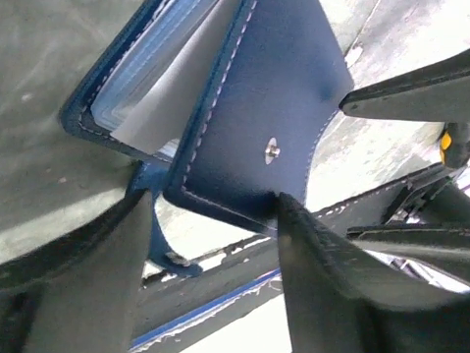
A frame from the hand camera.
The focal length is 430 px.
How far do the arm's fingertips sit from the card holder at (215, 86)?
6.0 centimetres

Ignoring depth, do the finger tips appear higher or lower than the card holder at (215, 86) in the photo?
lower

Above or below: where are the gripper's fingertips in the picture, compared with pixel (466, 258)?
above

